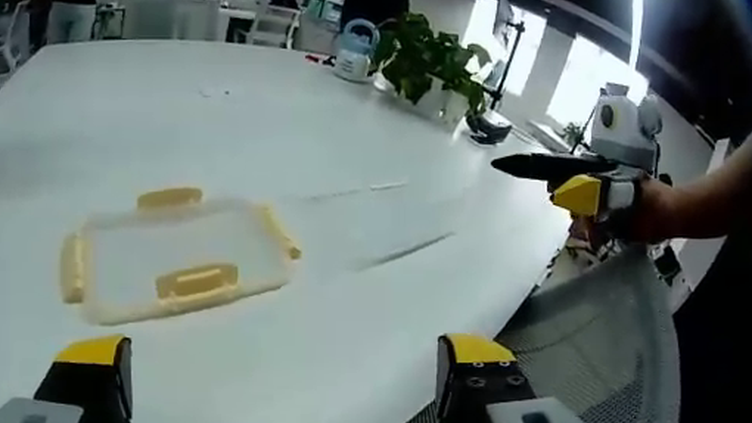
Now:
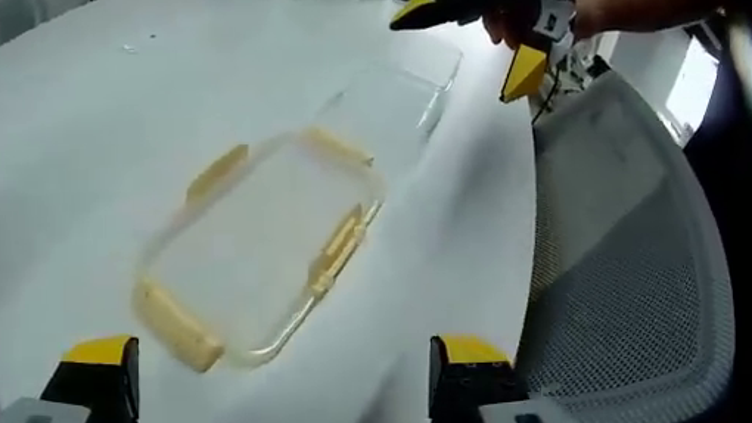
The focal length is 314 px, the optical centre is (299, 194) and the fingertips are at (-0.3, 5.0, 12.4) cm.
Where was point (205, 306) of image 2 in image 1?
[98, 270]
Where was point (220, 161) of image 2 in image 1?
[172, 190]
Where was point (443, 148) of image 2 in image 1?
[380, 280]
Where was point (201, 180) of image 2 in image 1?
[152, 196]
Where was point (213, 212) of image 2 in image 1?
[155, 227]
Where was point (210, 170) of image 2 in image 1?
[161, 193]
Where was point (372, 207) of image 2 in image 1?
[266, 284]
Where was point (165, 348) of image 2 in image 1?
[58, 276]
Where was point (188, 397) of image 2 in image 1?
[47, 310]
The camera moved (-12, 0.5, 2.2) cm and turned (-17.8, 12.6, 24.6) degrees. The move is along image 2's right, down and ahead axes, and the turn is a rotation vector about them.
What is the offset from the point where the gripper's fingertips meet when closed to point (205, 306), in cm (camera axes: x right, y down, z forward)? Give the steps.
Same point in image 1: (98, 270)
Lens distortion: too large to triangulate
Depth ~ 17.2 cm
Right of the camera ~ -5.6 cm
Down from the camera ~ 6.6 cm
From the fingertips = (right, down, depth) - fingertips = (-5.6, 6.6, 17.2) - (-0.3, 5.0, 12.4) = (-5.3, 1.6, 4.8) cm
Between the fingers? no
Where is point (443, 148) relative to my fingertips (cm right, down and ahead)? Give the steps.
Same point in image 1: (380, 280)
Lens distortion: small
With the camera's turn undone = (380, 280) rotated by (17.8, -12.6, -24.6) degrees = (316, 157)
Parallax in x = 316 - 443 = -127 px
Pixels from centre = 316 - 299 = 17 px
Depth = (focal length * move right - pixels from centre * move ahead) / parallax = (314 * (-12) - 17 * 2.2) / (-127) = (-3768 - 37.4) / (-127) = -3805.4 / (-127) = 30.0 cm
Right of the camera ~ 15.0 cm
Down from the camera ~ -4.9 cm
From the fingertips = (right, down, depth) - fingertips = (15.0, -4.9, 30.0) - (-0.3, 5.0, 12.4) = (15.3, -9.9, 17.6) cm
Between the fingers? no
